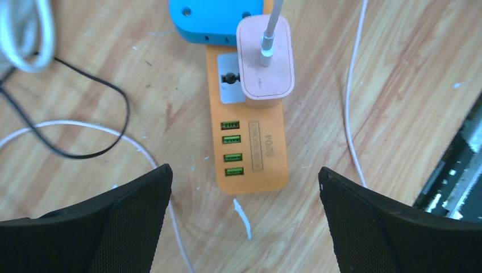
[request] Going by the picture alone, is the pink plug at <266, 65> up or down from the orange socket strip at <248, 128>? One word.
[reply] Up
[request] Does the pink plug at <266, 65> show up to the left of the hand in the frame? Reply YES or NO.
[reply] NO
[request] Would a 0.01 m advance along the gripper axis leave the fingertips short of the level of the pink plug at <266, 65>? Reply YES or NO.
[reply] YES
